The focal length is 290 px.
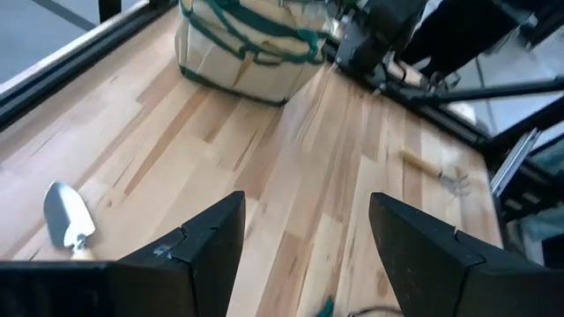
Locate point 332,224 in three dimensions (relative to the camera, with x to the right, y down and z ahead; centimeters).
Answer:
(6.8, 8.8, 40.1)

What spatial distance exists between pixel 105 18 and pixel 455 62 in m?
1.952

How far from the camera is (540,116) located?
1.877 ft

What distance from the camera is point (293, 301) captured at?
0.322 metres

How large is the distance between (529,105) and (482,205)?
3.723 m

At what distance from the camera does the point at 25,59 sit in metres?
1.246

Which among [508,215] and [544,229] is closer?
[508,215]

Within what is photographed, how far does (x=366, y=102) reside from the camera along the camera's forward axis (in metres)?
0.597

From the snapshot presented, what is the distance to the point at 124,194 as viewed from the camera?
1.013 ft

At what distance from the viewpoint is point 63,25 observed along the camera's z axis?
4.669ft

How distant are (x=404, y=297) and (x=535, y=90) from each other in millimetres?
658

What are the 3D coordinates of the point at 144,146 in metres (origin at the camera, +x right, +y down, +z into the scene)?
(-0.170, -0.018, 0.346)

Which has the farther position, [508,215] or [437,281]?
[508,215]

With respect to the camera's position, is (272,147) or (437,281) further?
(272,147)

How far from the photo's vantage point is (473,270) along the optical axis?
2.22 inches

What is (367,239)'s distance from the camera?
41.1 cm

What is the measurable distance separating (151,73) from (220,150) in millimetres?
155
